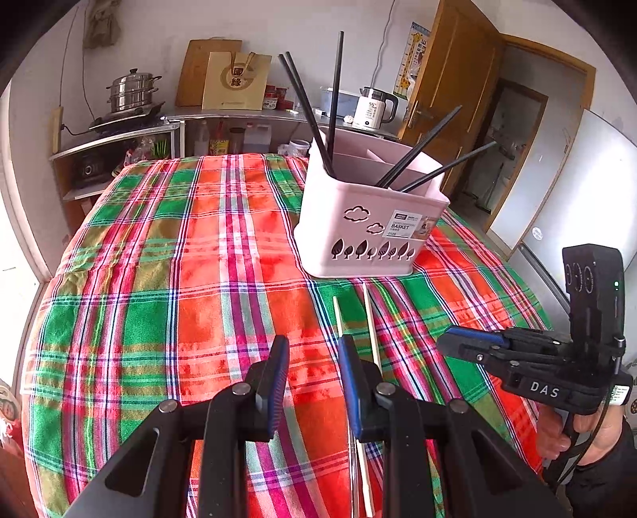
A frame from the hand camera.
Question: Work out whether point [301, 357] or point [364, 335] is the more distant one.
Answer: point [364, 335]

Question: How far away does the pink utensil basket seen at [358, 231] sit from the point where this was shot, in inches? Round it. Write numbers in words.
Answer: nine inches

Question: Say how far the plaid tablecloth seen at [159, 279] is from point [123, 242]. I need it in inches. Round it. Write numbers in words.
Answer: four inches

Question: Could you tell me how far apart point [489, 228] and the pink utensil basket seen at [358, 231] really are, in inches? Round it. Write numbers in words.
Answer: one hundred twenty-two inches

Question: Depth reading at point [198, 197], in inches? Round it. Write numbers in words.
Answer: thirteen inches

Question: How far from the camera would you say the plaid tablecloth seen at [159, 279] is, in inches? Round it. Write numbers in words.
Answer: eight inches

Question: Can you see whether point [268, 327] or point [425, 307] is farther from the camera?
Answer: point [425, 307]

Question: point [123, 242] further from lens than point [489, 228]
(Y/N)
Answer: N

